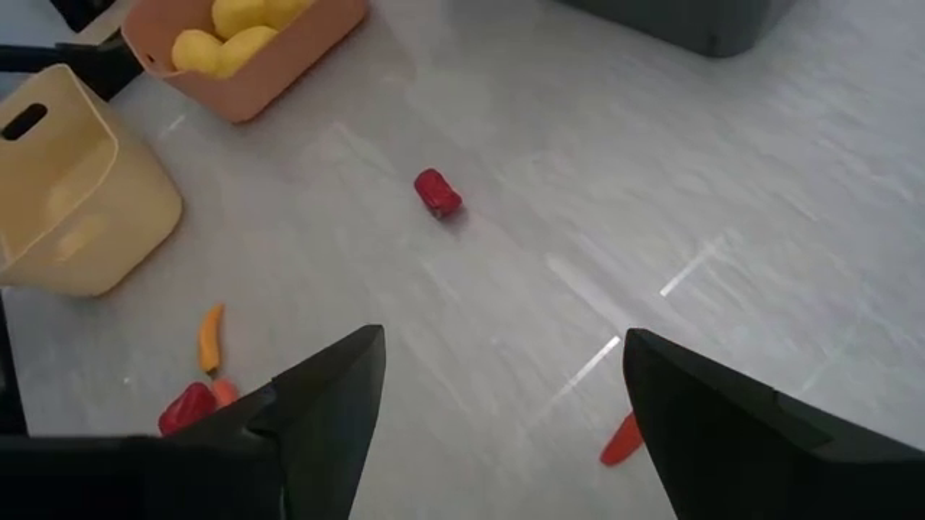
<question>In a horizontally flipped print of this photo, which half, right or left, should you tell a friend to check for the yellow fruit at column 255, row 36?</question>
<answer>Right</answer>
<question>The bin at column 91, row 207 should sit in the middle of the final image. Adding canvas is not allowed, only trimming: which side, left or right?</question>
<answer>Right</answer>
